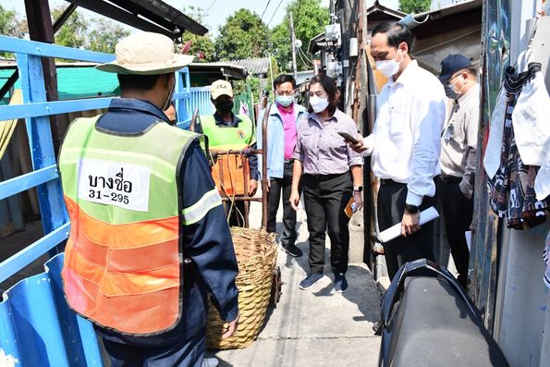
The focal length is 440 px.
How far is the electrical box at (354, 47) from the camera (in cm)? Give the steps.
Endpoints: (353, 37), (353, 56)
Physical span ≈ 18.7 cm
Apparent span = 56 − 37 = 19 px
Distance from the camera = focal length × physical span ÷ apparent span = 440 × 18.7 ÷ 19 = 433.1 cm
